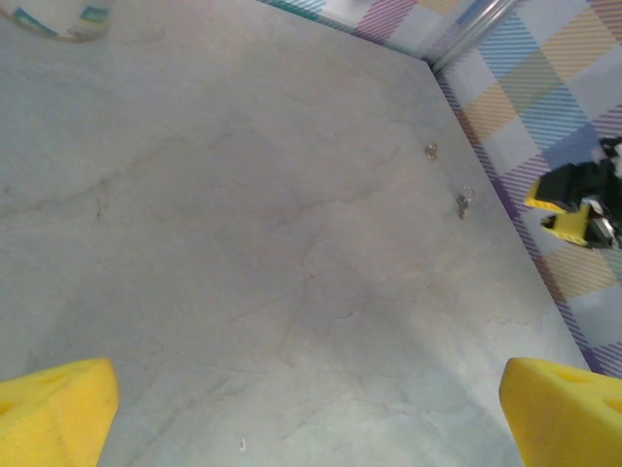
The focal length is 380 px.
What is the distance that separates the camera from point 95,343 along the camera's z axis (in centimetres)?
25.2

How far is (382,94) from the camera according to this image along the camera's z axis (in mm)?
629

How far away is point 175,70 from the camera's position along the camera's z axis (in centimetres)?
40.2

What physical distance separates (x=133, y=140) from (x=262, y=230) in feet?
0.461

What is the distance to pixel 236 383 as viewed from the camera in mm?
291

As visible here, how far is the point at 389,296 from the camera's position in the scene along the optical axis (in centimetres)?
42.4

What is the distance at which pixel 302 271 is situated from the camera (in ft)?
1.224

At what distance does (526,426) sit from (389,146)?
51.9cm

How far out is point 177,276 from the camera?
30.3 centimetres

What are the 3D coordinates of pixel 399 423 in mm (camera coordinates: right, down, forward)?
(88, 177, 355)

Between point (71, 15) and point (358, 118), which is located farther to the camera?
point (358, 118)

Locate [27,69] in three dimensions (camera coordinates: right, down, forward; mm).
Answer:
(-230, -137, 313)

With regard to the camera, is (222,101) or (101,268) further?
(222,101)

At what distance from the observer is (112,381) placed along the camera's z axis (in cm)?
9.1

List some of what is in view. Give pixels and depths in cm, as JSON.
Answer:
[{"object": "key", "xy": [464, 205], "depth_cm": 61.1}]

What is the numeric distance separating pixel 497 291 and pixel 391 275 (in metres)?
0.213

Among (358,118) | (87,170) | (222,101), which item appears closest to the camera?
(87,170)

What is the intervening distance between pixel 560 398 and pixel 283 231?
12.60 inches
